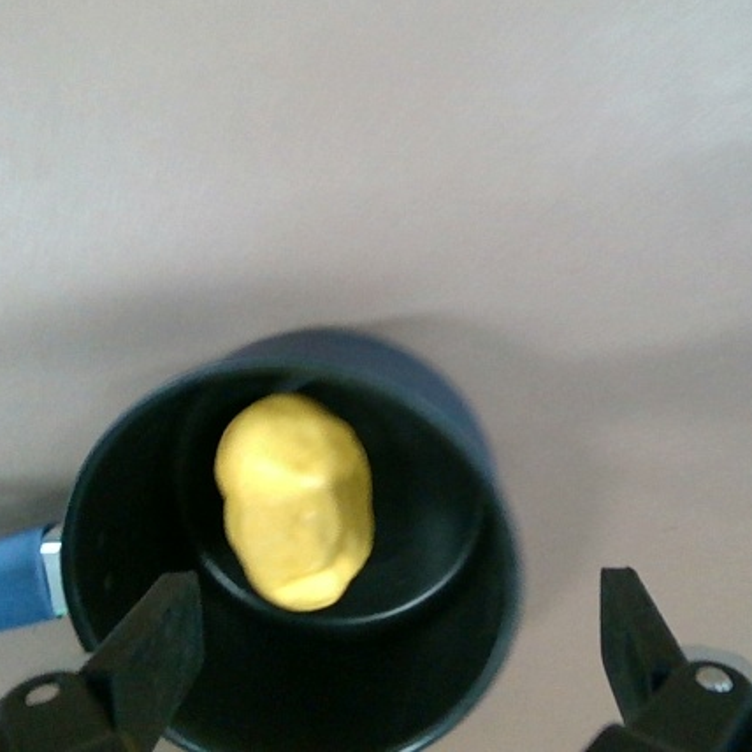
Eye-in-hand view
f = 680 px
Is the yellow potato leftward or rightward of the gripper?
Left.
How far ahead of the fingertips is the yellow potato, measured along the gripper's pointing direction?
0.114 metres.
